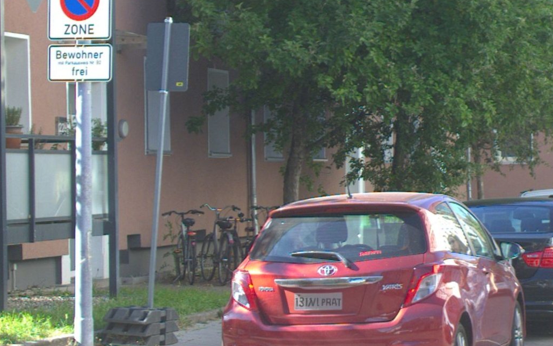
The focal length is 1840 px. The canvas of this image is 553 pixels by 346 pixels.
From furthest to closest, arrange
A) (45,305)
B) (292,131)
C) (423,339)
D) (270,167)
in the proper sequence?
(270,167) → (292,131) → (45,305) → (423,339)

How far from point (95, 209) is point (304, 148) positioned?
14.4 metres

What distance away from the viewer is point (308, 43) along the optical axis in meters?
23.7

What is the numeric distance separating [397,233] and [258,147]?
62.7 feet

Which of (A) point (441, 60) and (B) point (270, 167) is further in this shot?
(B) point (270, 167)

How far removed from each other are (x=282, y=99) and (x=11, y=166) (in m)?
11.6

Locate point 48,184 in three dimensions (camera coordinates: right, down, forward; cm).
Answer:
(-235, 12, 1900)

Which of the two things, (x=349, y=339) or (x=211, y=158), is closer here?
(x=349, y=339)

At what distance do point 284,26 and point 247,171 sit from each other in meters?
5.83

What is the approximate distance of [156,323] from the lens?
16.5 m

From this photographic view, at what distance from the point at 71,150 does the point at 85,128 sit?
155 inches

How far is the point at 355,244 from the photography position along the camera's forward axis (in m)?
12.6

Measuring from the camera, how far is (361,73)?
28516 millimetres

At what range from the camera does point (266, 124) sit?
27.3 meters

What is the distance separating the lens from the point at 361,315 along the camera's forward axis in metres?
12.5

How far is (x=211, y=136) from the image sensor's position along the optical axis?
29296 millimetres

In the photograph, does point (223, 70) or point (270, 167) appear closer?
point (223, 70)

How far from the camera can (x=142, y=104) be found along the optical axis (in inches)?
1042

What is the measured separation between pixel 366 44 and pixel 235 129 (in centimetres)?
679

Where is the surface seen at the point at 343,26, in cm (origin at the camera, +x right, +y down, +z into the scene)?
(91, -198, 2508)

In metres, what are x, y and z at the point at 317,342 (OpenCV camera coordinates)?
(0.28, 1.14, 12.48)

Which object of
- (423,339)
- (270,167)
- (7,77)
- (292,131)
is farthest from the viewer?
(270,167)

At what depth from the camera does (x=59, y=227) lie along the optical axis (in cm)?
1937
